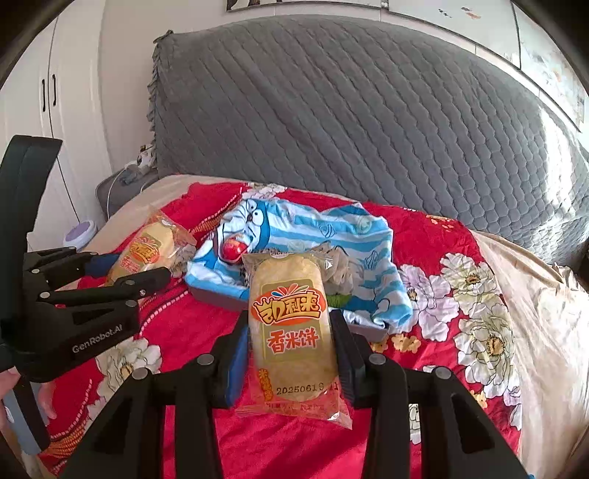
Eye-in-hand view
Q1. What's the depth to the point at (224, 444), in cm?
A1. About 17.5 centimetres from the camera.

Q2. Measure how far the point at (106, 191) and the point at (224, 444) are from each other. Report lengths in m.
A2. Around 1.125 metres, point to point.

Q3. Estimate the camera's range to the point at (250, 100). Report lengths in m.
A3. Depth: 0.533 metres.

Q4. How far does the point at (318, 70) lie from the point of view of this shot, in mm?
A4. That's 453 millimetres.

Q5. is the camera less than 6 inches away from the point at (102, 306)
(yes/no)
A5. Yes

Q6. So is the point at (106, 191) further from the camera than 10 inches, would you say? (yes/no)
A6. Yes

